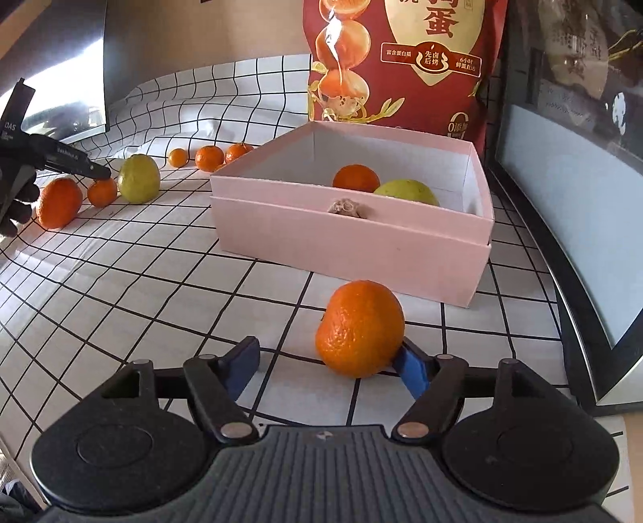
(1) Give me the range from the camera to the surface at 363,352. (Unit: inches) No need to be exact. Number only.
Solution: 4
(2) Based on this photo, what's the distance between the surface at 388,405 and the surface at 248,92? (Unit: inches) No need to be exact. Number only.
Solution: 20
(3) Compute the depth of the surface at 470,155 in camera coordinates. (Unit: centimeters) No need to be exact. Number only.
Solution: 28
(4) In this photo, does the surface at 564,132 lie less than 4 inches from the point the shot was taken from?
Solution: nope
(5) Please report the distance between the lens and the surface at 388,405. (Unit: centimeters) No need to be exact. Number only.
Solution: 14
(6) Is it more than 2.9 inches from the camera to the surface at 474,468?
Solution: nope
